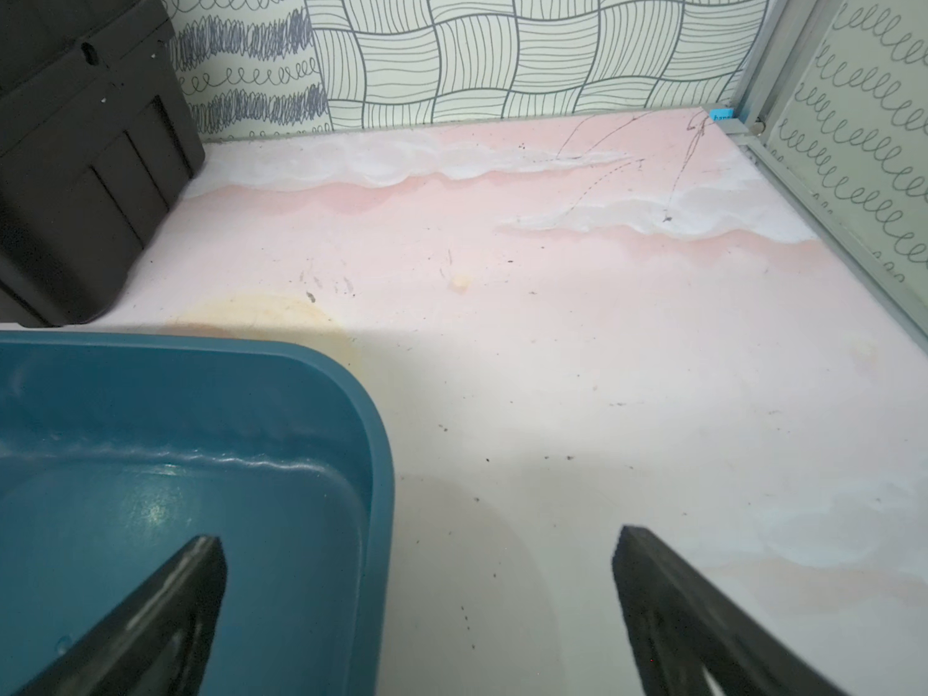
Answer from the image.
1. How much further along its pointing direction must the tool tip go to reach the level of the black toolbox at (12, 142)? No need to be exact.
Along the tool axis, the black toolbox sits beyond the tool tip by 13 cm.
2. Shift the hand to face the black toolbox: how much over and up or down? No need to be exact.
To point right at the black toolbox, I need to shift 18 cm to the left and 7 cm up.
